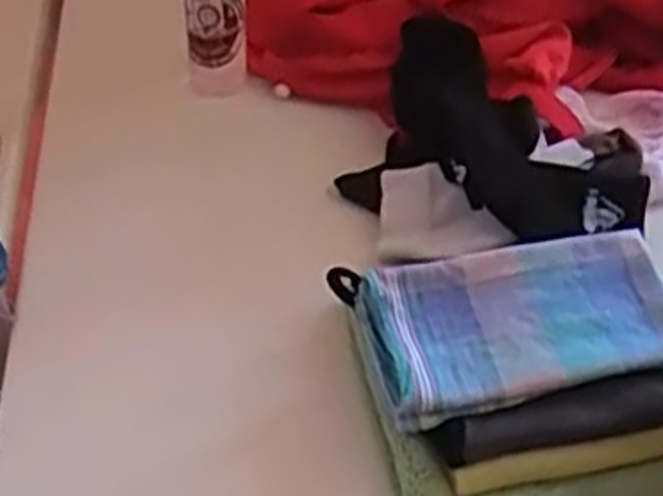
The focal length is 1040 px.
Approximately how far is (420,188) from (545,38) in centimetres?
18.2

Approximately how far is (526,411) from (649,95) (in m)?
0.370

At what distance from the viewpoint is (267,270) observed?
2.389 ft

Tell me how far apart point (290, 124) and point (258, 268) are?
162 millimetres

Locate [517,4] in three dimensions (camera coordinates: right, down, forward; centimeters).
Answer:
(15.0, -19.7, 83.4)

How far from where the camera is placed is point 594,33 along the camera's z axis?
0.845 metres

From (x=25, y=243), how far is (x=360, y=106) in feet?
0.939

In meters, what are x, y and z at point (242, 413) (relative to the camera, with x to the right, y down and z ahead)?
(-0.053, 0.099, 0.629)

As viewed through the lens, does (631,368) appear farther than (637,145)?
No

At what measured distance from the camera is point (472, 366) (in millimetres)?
588

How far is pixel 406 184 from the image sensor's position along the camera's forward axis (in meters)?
0.736

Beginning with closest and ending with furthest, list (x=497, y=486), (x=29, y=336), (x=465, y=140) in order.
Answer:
(x=497, y=486)
(x=29, y=336)
(x=465, y=140)

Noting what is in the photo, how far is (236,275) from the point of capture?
726mm

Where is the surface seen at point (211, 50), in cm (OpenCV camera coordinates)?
(-9.5, -15.6, 82.9)

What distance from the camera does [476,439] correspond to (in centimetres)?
56.6

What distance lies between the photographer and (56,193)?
2.552 ft

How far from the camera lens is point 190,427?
0.620 m

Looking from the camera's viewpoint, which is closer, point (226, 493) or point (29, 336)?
point (226, 493)

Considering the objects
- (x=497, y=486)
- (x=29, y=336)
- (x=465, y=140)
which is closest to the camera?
(x=497, y=486)

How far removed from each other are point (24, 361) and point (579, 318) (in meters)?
0.343

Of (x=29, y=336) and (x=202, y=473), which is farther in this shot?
(x=29, y=336)

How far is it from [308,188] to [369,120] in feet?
0.266

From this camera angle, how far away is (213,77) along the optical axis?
2.778 ft
